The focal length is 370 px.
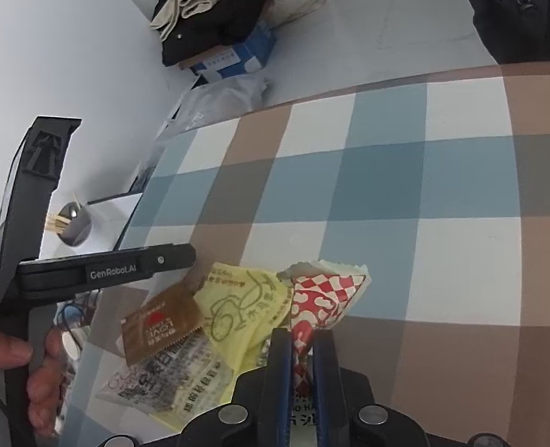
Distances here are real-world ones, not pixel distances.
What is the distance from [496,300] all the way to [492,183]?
73 millimetres

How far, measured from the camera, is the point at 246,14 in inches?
42.78

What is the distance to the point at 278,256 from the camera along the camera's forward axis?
9.84 inches

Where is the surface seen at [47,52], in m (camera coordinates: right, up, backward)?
(-0.707, 0.532, -0.906)

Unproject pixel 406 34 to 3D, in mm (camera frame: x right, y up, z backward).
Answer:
(411, 616, -1037)

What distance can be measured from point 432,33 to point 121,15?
1047mm

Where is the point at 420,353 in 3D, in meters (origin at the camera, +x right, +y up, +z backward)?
(0.073, -0.065, -0.169)

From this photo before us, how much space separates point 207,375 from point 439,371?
125mm

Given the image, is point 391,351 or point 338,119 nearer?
point 391,351

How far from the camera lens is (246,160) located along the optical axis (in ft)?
1.060

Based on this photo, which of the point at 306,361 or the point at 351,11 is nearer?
the point at 306,361

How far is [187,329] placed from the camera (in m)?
0.223

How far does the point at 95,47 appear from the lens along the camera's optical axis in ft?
3.416

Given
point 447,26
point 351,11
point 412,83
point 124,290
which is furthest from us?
point 351,11

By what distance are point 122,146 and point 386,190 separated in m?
1.127

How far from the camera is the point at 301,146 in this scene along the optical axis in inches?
11.67

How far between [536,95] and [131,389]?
33.0cm

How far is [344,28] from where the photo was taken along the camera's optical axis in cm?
123.4

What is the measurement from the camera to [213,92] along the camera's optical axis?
1.116m

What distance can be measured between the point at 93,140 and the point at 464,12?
4.178 feet

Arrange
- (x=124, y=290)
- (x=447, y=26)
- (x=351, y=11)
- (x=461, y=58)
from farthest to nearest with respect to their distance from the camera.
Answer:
(x=351, y=11) → (x=447, y=26) → (x=461, y=58) → (x=124, y=290)

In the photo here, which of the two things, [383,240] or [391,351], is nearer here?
[391,351]

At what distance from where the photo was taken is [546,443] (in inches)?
4.34
